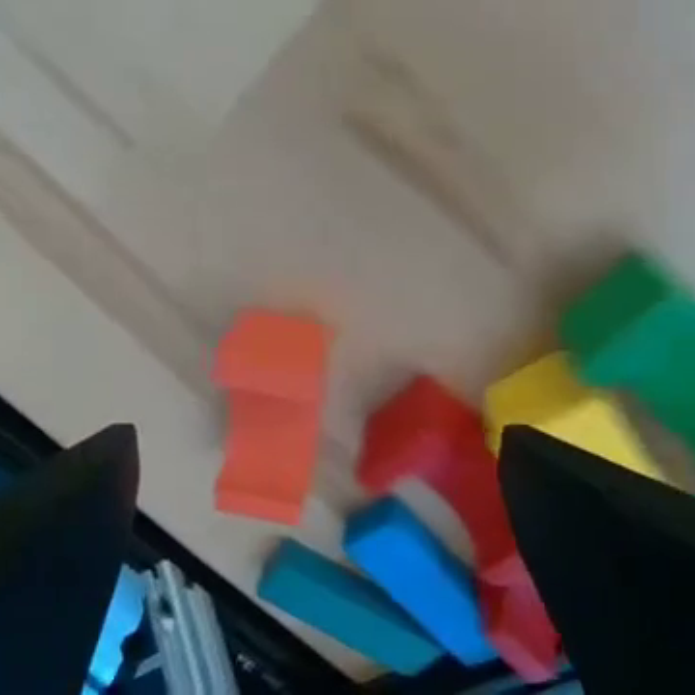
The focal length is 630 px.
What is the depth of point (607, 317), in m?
0.154
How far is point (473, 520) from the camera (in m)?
0.194
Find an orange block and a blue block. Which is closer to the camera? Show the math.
Orange block: at (275, 344), depth ≈ 18.5 cm
Blue block: at (309, 585), depth ≈ 23.6 cm
Depths: 18.5 < 23.6
Answer: orange block
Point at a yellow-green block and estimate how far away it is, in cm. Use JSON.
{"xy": [541, 396], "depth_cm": 16.7}
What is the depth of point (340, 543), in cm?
24.0
